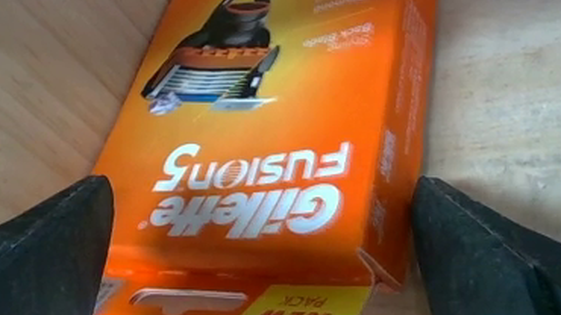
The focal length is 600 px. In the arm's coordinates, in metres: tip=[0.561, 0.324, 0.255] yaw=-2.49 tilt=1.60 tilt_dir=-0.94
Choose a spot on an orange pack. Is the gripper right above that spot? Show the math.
Orange pack: at (260, 159)
Spot straight below the gripper: (261, 191)
Offset right in the image ~ -0.001 m
Offset up in the image ~ 0.011 m
Image right, in the arm's axes = (cos(yaw), sin(yaw)) = (cos(-2.49), sin(-2.49)) = (-0.795, -0.606)
Image up, in the arm's axes = (-sin(yaw), cos(yaw)) = (0.606, -0.795)
Move = offset right * image right + offset up * image up = -0.001 * (-0.795, -0.606) + 0.011 * (0.606, -0.795) = (0.007, -0.008) m
Target = tip + move = (0.561, 0.324) + (0.007, -0.008) = (0.568, 0.316) m
Distance to move = sqrt(0.007**2 + (-0.008)**2) = 0.011 m
Lined up (within 0.02 m)? 0.011 < 0.02, so yes
